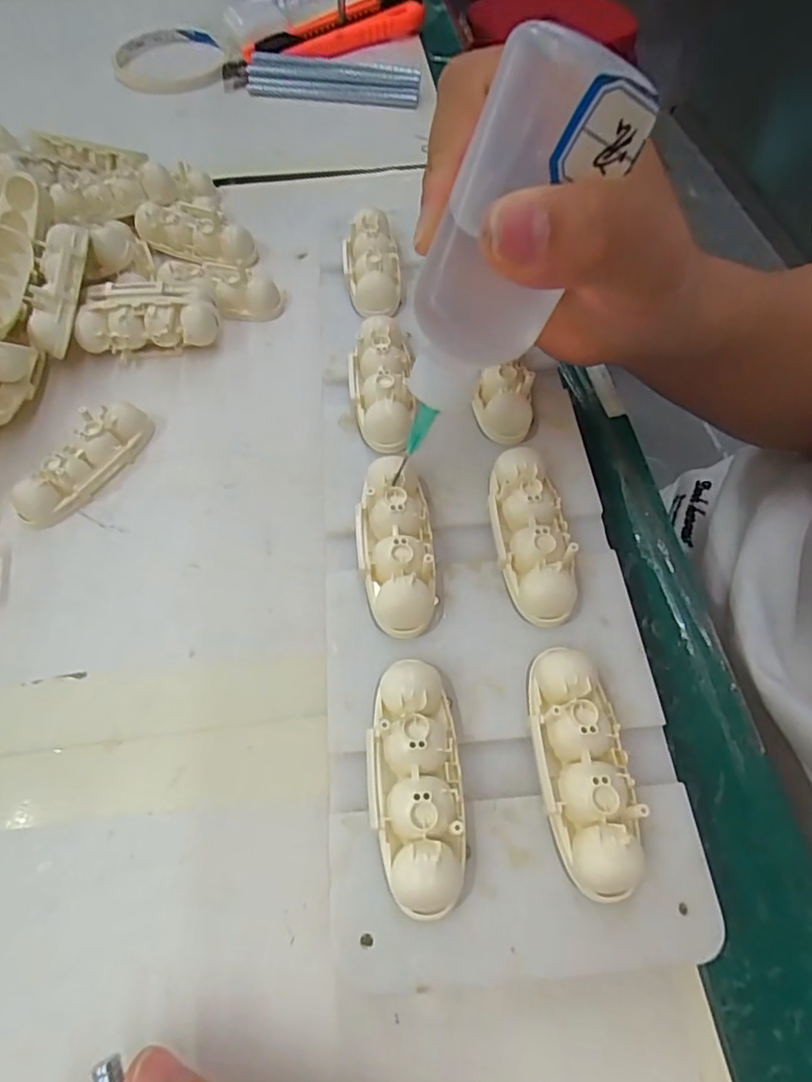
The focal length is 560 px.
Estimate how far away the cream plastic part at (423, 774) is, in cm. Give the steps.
Edge pixels: (401, 660), (429, 920)
True span ≈ 7.1 cm
Apparent span = sqrt((429 - 401)^2 + (920 - 660)^2) = 262 px
Distance = focal length * true span / apparent span = 560 * 7.1 / 262 = 15.2 cm
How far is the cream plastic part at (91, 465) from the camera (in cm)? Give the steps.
Edge pixels: (135, 406), (28, 524)
True span ≈ 6.5 cm
Apparent span = sqrt((135 - 28)^2 + (524 - 406)^2) = 159 px
Distance = focal length * true span / apparent span = 560 * 6.5 / 159 = 22.9 cm
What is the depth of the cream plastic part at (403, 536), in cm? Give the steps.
Edge pixels: (386, 456), (404, 639)
True span ≈ 6.2 cm
Apparent span = sqrt((404 - 386)^2 + (639 - 456)^2) = 184 px
Distance = focal length * true span / apparent span = 560 * 6.2 / 184 = 18.9 cm
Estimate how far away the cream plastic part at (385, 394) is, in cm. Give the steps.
Edge pixels: (378, 316), (383, 454)
True span ≈ 5.5 cm
Apparent span = sqrt((383 - 378)^2 + (454 - 316)^2) = 138 px
Distance = focal length * true span / apparent span = 560 * 5.5 / 138 = 22.3 cm
